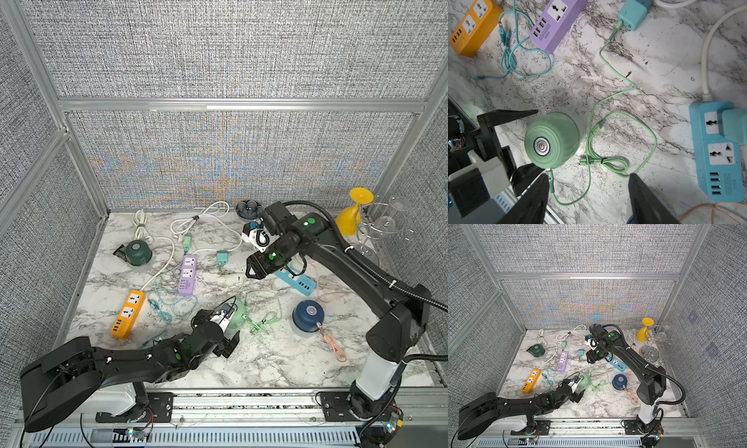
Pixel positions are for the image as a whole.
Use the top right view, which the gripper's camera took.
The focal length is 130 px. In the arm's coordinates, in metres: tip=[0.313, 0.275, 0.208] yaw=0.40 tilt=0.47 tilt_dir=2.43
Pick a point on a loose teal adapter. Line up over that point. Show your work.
Loose teal adapter: pixel (631, 13)
Spot straight below the gripper: (609, 128)
Error right in the image ≈ 0.039 m
Error up in the image ≈ 0.204 m
Image right, in the arm's axes = (cos(yaw), sin(yaw)) = (cos(0.40), sin(0.40)) = (0.921, 0.389)
Image up, in the arm's axes = (-sin(yaw), cos(yaw)) = (-0.389, 0.921)
Move = error right × image right + error up × image up = 0.039 × (0.921, 0.389) + 0.204 × (-0.389, 0.921) = (-0.043, 0.203) m
Target = tip + move = (0.313, 0.275) + (-0.043, 0.203) = (0.270, 0.478) m
Distance to move = √((-0.043)² + 0.203²) = 0.208 m
Lined up already (within 0.02 m)? 0.208 ≥ 0.02, so no
